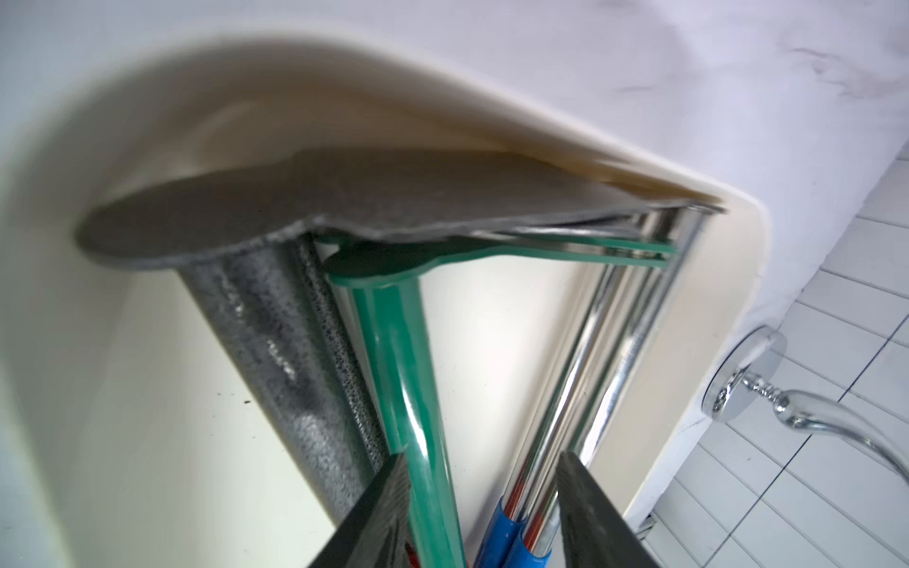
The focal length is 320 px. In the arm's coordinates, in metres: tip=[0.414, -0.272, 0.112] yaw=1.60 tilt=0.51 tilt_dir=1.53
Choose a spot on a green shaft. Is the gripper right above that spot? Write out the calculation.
Green shaft: pixel (421, 427)
Where the gripper would land: (423, 383)
Gap right in the image ≈ -0.005 m
Gap up in the image ≈ -0.018 m
Image right, in the arm's axes = (cos(yaw), sin(yaw)) = (cos(1.60), sin(1.60)) = (-0.029, 1.000)
Image up, in the arm's axes = (-sin(yaw), cos(yaw)) = (-1.000, -0.029)
Move = gap right · image right + gap up · image up = -0.005 · (-0.029, 1.000) + (-0.018) · (-1.000, -0.029) = (0.018, -0.004) m
Goal = tip + move = (0.414, -0.272) + (0.018, -0.004) = (0.432, -0.276) m
Distance to move = √(0.018² + (-0.004)²) = 0.018 m
Lined up (within 0.02 m)? 0.018 < 0.02, so yes
